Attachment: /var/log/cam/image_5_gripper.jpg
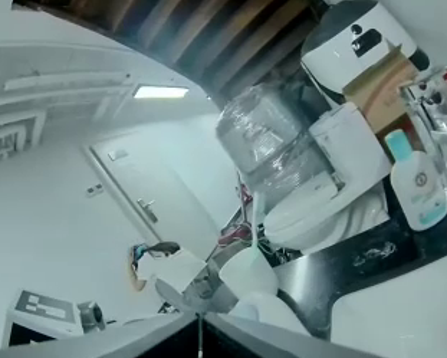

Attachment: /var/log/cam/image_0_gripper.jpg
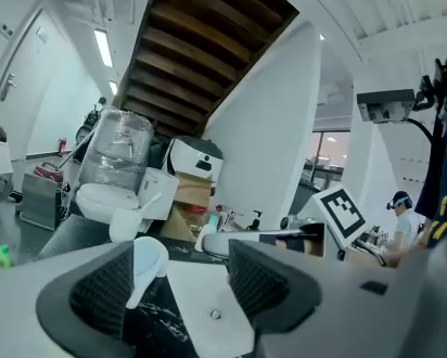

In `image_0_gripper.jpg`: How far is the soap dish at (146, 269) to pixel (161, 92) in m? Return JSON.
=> {"value_m": 2.22}
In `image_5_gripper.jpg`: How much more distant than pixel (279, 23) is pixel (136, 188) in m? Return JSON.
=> {"value_m": 0.77}
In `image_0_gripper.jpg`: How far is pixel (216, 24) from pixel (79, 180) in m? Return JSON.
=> {"value_m": 1.98}
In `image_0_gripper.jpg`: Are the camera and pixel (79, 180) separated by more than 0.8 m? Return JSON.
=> {"value": true}
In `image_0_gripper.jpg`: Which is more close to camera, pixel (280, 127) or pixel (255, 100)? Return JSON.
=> {"value": "pixel (280, 127)"}
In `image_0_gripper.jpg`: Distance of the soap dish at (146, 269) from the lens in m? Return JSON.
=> {"value_m": 0.27}
